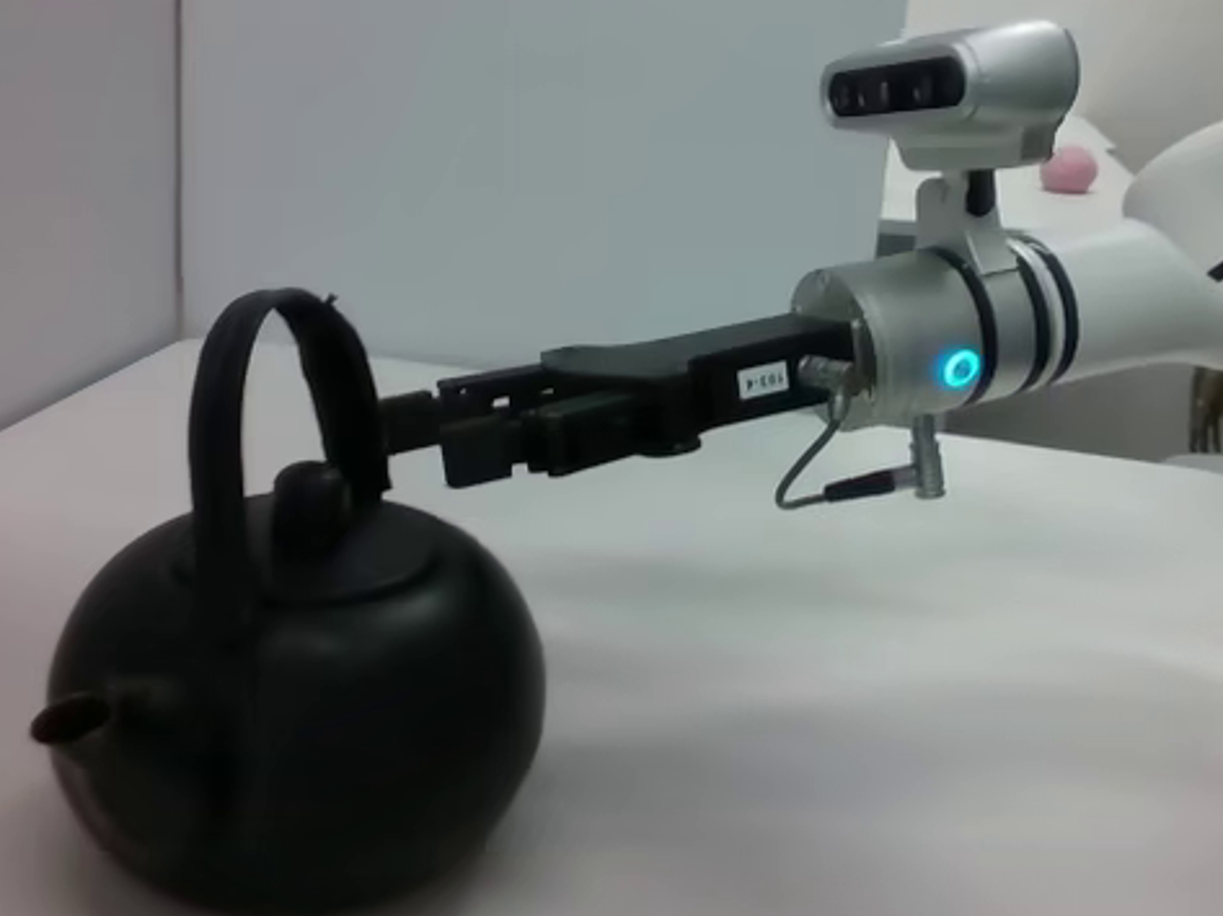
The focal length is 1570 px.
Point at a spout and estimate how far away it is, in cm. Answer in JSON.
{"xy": [71, 725], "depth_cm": 33.3}
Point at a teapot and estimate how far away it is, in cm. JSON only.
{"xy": [290, 720], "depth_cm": 38.3}
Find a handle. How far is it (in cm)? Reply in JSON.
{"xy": [329, 350], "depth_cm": 45.5}
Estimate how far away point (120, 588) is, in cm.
41.4
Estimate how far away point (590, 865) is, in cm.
45.0
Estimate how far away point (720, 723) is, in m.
0.533
